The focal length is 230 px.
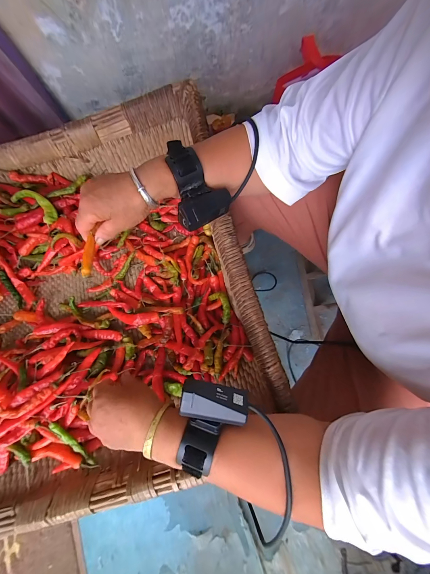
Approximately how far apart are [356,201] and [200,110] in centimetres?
27.4

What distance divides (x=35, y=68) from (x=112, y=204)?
548 millimetres

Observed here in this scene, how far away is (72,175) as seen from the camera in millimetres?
456

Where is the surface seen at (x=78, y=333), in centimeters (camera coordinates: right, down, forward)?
(-24.1, 8.2, 40.7)

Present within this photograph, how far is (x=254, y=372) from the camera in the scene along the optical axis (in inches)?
15.08

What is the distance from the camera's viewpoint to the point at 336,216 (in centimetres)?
29.8

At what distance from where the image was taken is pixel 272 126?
28.1 cm

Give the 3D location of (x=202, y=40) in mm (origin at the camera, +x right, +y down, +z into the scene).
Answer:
(-30, -589, 552)

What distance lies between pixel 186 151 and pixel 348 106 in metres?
0.17

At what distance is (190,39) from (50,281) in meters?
0.64

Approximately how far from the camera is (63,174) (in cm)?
45.3

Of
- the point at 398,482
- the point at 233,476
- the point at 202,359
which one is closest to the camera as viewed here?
the point at 398,482

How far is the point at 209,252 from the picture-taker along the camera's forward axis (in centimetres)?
43.9

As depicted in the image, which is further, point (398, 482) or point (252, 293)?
point (252, 293)

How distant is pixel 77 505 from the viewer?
30.0 cm

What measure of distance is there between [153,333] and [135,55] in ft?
2.12

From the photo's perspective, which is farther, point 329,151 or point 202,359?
point 202,359

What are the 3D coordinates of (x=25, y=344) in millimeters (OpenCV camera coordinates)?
(-342, 104, 415)

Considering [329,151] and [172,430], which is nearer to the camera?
[172,430]

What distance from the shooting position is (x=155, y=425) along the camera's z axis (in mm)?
243

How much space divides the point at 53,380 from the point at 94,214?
0.26 m

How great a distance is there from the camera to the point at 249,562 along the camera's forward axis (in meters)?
0.61

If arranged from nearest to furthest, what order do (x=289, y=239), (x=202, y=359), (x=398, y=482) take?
1. (x=398, y=482)
2. (x=202, y=359)
3. (x=289, y=239)
